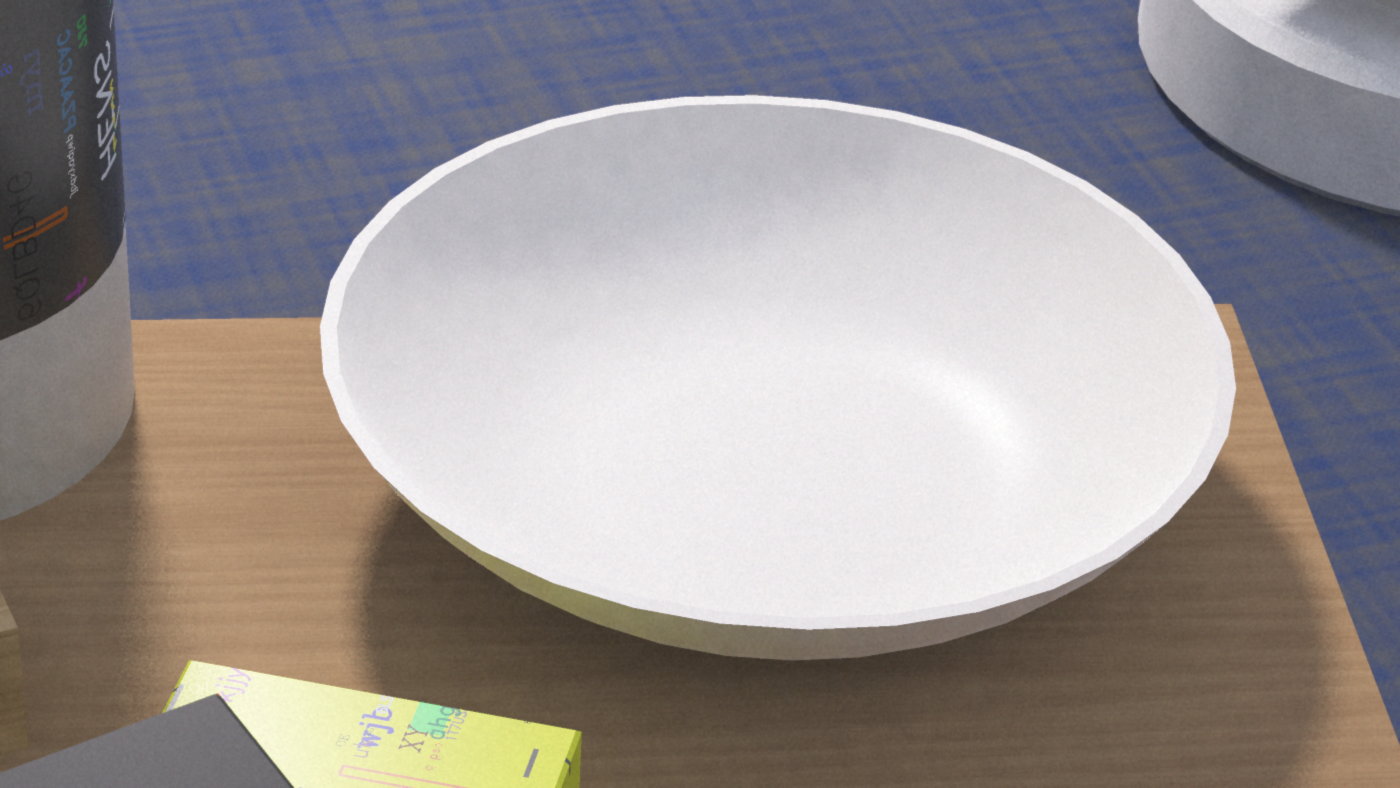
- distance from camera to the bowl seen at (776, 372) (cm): 69.1
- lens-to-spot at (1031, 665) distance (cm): 62.9
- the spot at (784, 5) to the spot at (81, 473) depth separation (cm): 15.8
